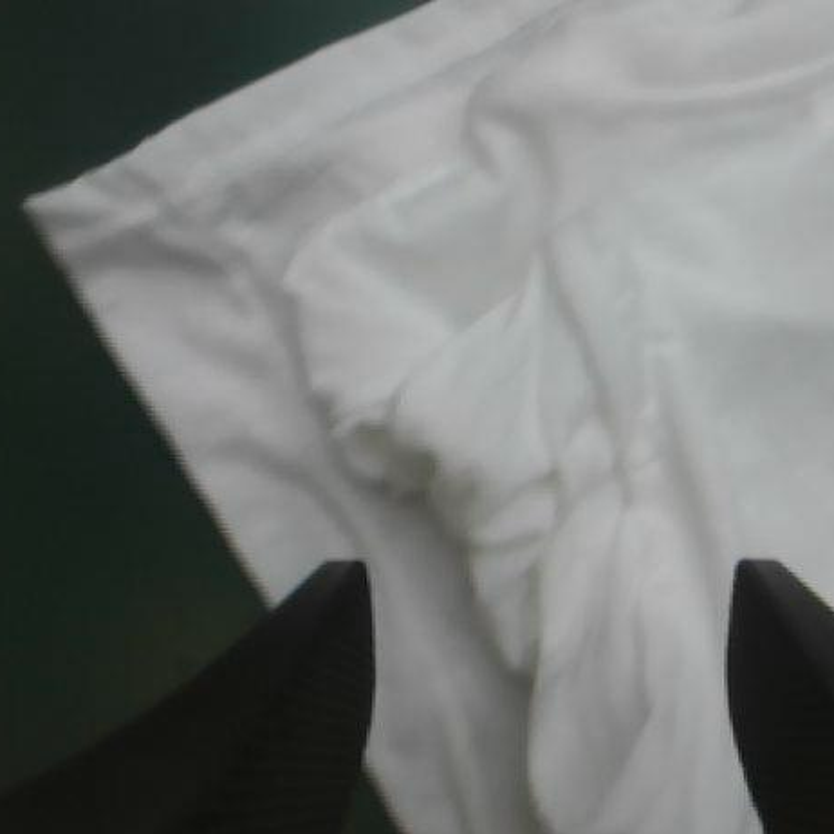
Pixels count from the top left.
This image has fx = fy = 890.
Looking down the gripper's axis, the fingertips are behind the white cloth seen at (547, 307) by 13 centimetres.
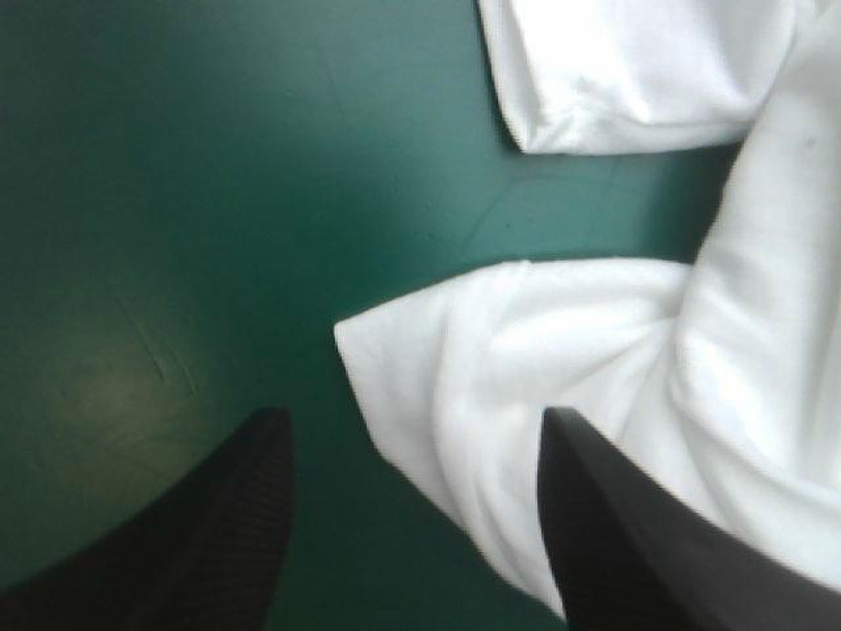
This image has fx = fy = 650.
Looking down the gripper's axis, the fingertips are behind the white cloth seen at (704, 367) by 3 centimetres.
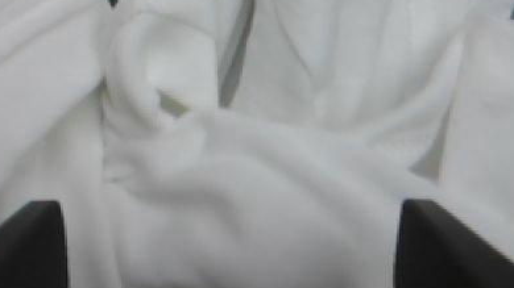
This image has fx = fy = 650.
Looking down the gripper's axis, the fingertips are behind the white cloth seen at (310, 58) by 5 centimetres.
